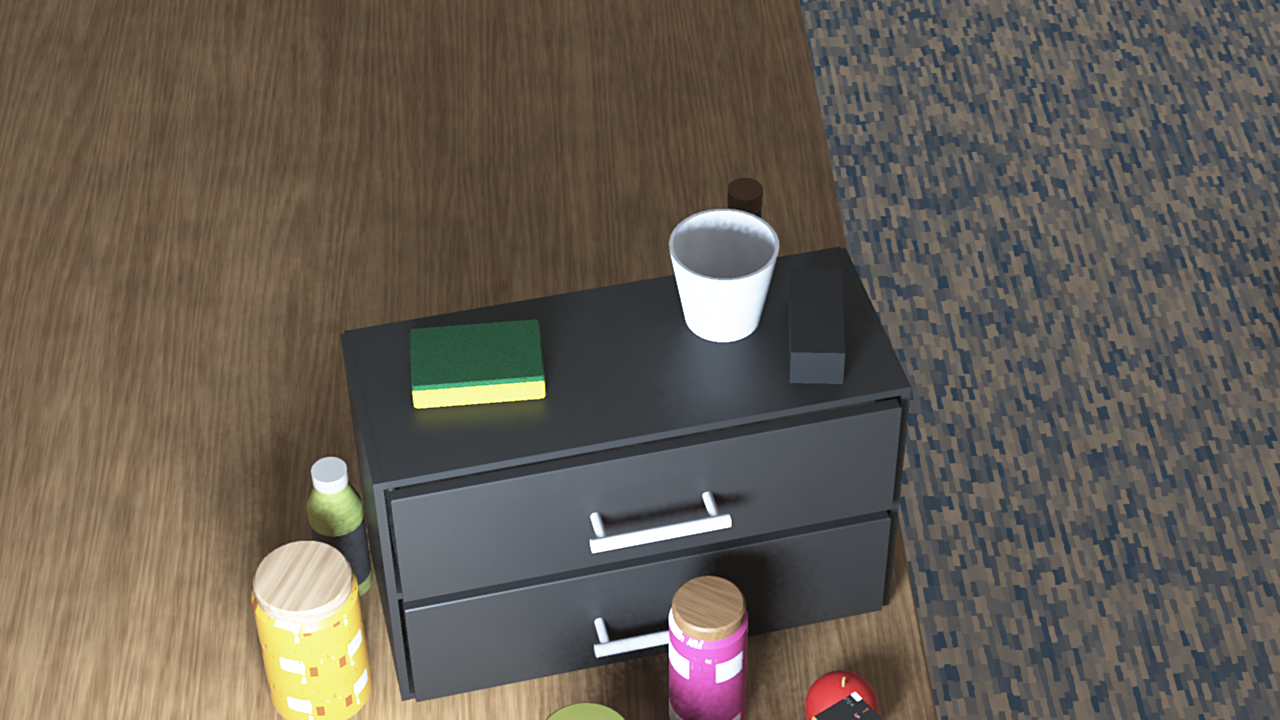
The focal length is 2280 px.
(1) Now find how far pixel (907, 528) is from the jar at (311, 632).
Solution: 157 cm
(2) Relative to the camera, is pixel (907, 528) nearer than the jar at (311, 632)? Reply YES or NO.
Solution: NO
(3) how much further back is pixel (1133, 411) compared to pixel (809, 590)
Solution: 147 cm
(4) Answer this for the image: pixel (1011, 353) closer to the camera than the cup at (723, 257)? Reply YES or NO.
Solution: NO
